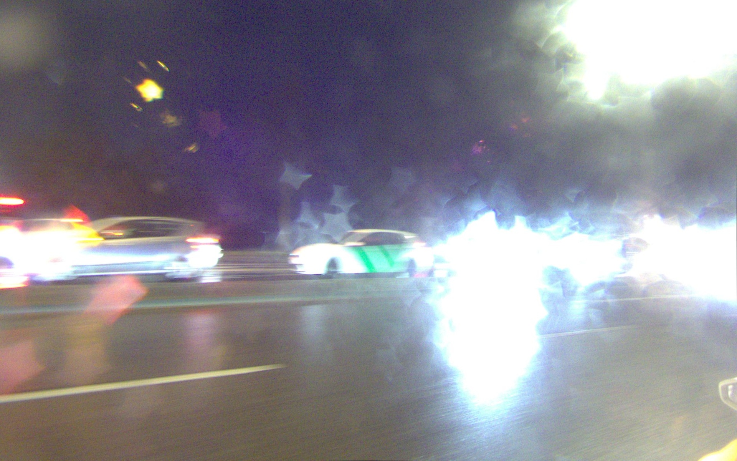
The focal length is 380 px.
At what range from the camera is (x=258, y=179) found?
74.4ft

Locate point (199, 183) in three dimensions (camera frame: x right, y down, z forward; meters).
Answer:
(-22.34, -6.26, 49.14)

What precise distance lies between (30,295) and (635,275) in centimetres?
1564

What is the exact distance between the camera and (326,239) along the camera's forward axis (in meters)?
11.6

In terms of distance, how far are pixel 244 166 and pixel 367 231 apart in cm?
1558

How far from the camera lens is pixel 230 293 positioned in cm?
721

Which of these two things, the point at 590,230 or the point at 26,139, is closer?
the point at 26,139

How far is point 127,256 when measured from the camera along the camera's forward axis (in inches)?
356

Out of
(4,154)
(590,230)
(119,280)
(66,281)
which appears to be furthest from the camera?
(590,230)

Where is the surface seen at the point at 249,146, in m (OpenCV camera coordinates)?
(-7.23, -4.99, 22.50)

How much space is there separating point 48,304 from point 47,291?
66 centimetres

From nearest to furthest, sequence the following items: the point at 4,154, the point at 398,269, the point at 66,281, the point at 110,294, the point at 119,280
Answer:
the point at 110,294 → the point at 66,281 → the point at 119,280 → the point at 398,269 → the point at 4,154

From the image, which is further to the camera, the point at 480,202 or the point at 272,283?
the point at 480,202

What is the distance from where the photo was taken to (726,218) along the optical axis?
178 feet

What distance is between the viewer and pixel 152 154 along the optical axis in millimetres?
32784

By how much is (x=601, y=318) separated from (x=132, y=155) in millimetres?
35975

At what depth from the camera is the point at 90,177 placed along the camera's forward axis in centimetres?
3343

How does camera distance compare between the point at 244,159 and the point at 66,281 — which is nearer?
the point at 66,281

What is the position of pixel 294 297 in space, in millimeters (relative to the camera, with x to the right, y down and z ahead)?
(-1544, 1233, 7573)

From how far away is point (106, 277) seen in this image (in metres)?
8.94

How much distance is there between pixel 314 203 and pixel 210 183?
18.0 m

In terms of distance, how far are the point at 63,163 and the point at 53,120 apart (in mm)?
9394

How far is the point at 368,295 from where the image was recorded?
8084 mm
